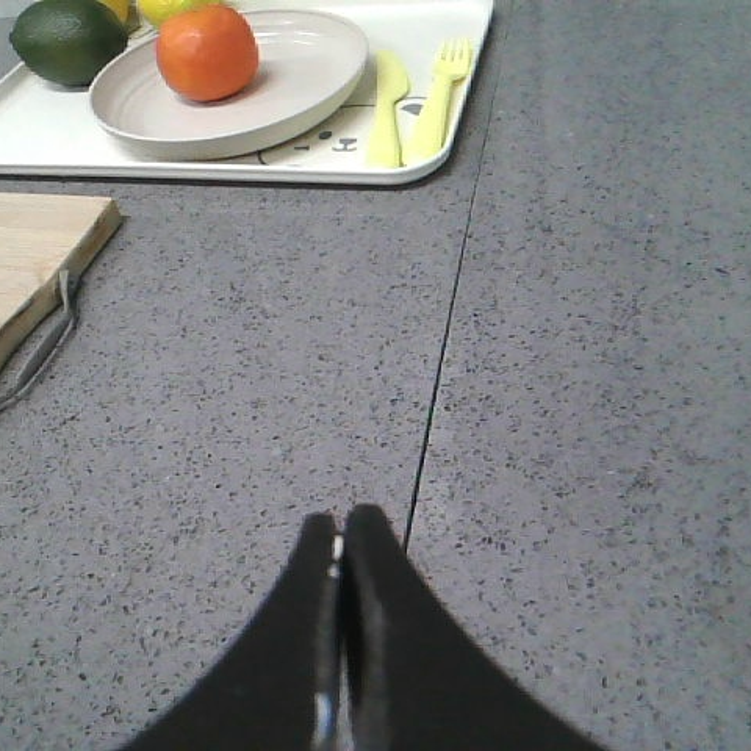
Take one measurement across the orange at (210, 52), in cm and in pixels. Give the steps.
Physical size ≈ 6.8 cm
Edges: (160, 69), (254, 38)
Size in the image = √((254 − 160)² + (69 − 38)²) = 99 px
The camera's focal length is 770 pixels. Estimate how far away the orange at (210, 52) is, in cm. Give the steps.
Depth = focal length × physical size ÷ size in the image = 770 × 6.8 ÷ 99 = 52.9 cm
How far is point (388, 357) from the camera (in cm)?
35.9
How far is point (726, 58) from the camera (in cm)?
51.3
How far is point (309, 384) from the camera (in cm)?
35.5
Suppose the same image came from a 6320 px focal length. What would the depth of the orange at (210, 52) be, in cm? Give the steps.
Depth = focal length × physical size ÷ size in the image = 6320 × 6.8 ÷ 99 = 434.1 cm
